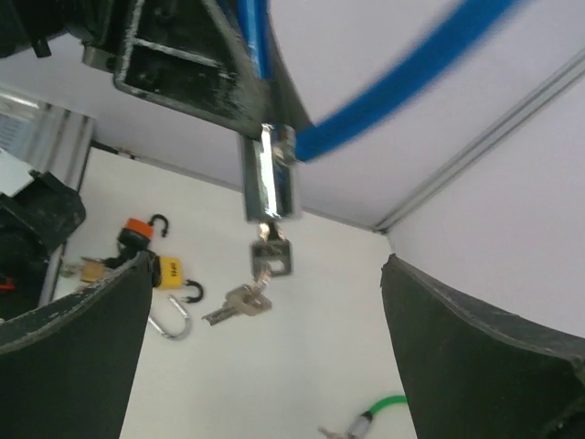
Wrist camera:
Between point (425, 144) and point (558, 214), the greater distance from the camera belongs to point (425, 144).
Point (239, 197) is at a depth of 78.9cm.
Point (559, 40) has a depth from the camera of 70.0cm.
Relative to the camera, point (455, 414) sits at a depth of 9.1cm.
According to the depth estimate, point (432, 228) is 92.9cm from the camera.
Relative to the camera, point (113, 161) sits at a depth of 66.2cm.
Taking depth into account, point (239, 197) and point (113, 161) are 24.5cm apart.
